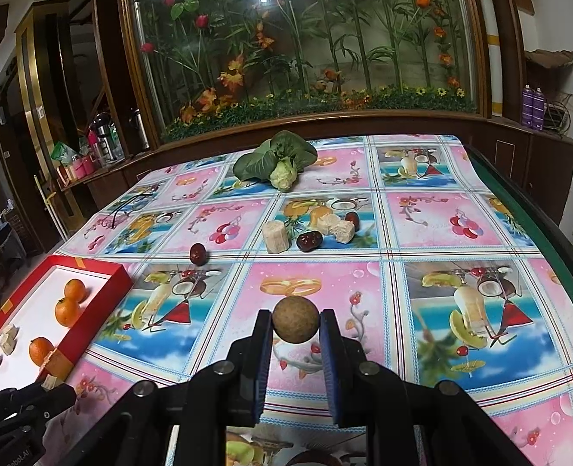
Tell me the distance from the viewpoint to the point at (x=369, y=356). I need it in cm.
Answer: 15.2cm
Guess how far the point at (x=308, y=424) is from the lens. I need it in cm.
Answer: 12.1cm
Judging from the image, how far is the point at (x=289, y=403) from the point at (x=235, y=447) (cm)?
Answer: 4.4cm
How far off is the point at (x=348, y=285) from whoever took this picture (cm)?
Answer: 21.0cm
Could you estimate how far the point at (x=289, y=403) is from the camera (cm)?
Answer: 13.5cm
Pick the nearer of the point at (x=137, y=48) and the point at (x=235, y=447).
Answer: the point at (x=235, y=447)
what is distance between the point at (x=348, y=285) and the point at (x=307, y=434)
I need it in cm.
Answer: 12.3cm
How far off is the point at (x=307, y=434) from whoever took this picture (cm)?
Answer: 11.5cm
